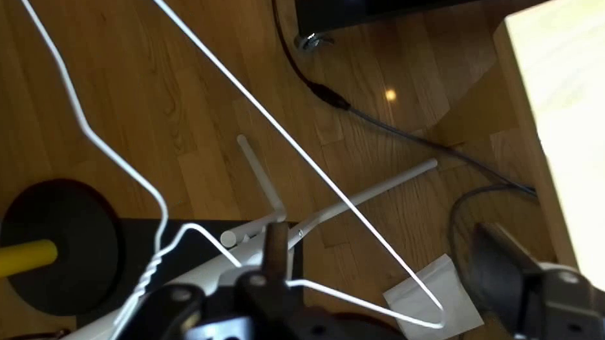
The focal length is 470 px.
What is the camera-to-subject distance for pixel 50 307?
1170 mm

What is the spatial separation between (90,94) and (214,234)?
18.22 inches

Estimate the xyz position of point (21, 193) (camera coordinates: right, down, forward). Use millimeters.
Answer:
(-708, 60, 1180)

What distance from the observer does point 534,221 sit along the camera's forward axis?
985 millimetres

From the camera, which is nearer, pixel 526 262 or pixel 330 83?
pixel 526 262

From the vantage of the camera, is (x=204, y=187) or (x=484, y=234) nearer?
(x=484, y=234)

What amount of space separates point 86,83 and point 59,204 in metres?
0.304

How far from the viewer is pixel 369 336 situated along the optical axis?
103.7 cm

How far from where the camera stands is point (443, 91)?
99.5 centimetres

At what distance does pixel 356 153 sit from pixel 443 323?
41.5 cm

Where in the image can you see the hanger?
[267,116]

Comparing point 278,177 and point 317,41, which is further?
point 278,177

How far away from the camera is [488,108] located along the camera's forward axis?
46.8 centimetres

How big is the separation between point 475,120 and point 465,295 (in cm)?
55.3

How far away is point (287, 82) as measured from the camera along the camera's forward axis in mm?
1058

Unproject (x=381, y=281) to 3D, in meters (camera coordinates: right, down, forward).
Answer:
(0.175, 0.250, 1.052)

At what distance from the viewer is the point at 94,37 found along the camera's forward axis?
1.154 meters

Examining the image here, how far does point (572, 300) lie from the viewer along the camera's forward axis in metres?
0.107
